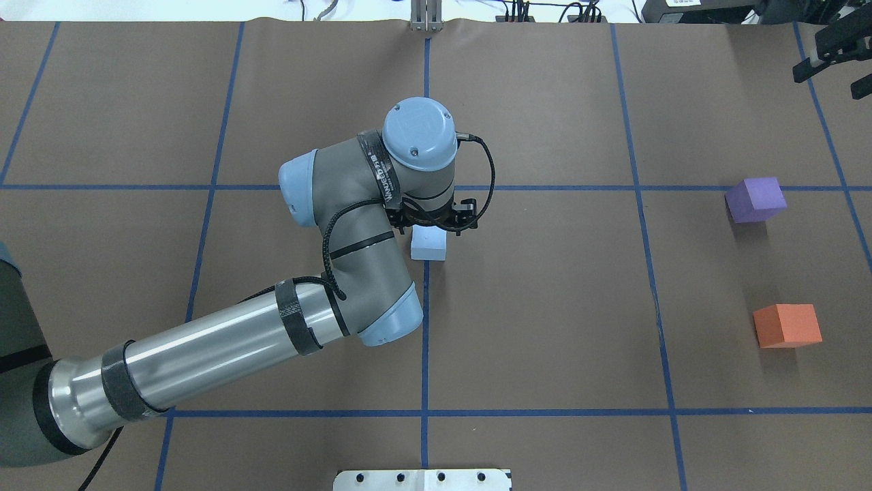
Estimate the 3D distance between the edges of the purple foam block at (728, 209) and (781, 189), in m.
0.09
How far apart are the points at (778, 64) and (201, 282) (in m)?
1.23
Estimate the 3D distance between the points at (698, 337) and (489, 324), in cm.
35.2
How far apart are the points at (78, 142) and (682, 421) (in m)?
1.20
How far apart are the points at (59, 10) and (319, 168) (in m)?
1.17
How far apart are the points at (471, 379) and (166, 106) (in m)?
0.80
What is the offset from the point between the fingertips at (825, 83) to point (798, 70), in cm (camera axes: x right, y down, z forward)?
-5.1, -0.7, -2.4
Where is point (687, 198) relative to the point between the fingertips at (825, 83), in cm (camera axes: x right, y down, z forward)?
0.6, 10.6, 32.6
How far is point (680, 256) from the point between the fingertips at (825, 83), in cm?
35.7
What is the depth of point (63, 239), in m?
0.85
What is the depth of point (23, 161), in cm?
90.0
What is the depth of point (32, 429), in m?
0.42
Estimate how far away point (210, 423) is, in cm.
74.5
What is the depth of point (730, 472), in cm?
73.4
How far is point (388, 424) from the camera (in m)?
0.75
